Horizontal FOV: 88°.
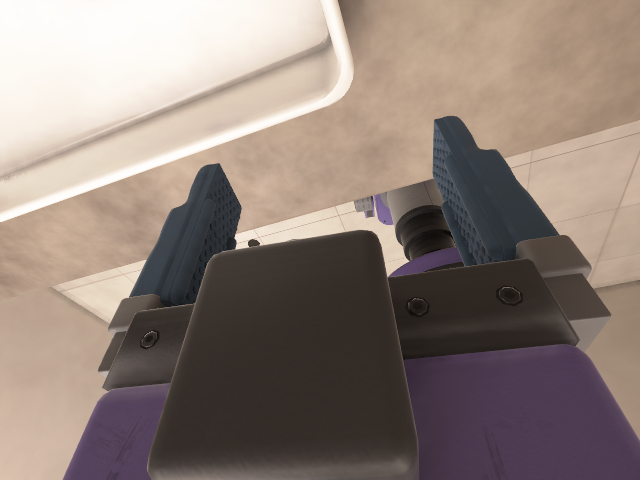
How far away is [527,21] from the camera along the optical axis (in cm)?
36.0

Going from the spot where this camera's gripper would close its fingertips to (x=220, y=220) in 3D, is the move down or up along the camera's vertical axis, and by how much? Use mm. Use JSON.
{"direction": "down", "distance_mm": 25}

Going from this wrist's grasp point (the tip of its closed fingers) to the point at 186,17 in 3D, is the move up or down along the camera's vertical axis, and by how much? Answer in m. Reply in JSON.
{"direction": "up", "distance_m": 0.197}

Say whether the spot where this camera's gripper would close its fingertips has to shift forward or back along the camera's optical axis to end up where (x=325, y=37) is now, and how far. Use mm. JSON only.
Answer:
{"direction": "forward", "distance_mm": 205}

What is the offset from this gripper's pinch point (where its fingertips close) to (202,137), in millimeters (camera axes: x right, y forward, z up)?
(-114, 158, 63)

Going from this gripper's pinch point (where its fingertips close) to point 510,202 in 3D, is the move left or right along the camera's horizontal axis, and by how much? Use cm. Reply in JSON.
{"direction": "right", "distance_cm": 5.1}

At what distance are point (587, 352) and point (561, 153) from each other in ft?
4.182

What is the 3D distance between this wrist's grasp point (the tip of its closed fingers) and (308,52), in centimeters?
27.7

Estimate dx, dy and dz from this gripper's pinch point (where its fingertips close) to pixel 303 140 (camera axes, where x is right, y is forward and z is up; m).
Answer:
(-0.026, 0.301, 0.103)

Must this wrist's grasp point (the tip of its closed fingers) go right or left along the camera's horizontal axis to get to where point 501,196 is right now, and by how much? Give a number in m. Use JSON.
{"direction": "right", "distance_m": 0.050}

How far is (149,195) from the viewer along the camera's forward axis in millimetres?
517

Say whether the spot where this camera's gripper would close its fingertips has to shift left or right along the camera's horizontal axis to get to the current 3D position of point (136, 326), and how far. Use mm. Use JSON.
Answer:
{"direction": "left", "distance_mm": 48}

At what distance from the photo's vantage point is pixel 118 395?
68 millimetres

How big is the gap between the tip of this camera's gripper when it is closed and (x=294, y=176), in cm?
35.1

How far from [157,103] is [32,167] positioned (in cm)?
21.1

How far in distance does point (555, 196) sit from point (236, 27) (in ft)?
5.835

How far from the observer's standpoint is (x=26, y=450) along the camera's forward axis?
1736 mm

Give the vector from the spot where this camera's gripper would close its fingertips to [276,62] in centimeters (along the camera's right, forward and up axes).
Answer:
(-5.3, 22.2, 16.8)

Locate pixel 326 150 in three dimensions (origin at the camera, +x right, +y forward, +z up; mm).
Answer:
(9, 467, 126)

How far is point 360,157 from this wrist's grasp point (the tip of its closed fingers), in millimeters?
337
